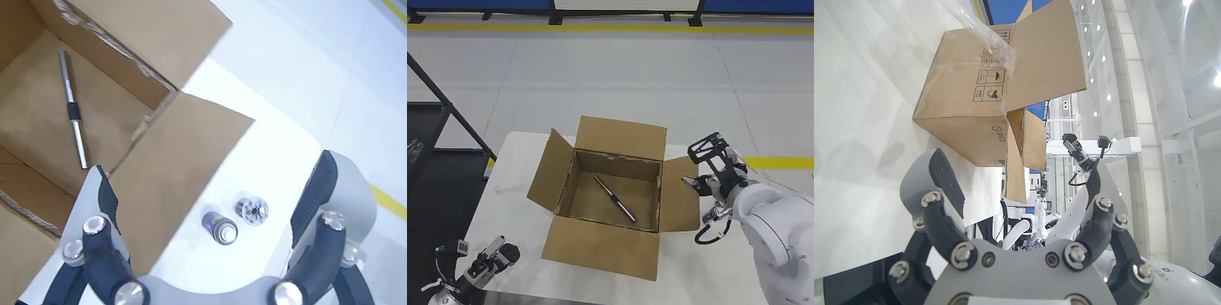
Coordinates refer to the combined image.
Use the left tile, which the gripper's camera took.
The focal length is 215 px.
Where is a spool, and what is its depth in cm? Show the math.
Location: (251, 211)
Edge pixels: (243, 219), (261, 198)
Size in pixels = √((261 - 243)² + (219 - 198)²) = 28 px
Actual size ≈ 5.4 cm
Depth = focal length · actual size / size in pixels = 215 · 5.4 / 28 = 41.5 cm
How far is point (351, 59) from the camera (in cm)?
144.3
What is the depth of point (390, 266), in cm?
127.9
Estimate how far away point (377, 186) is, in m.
1.33
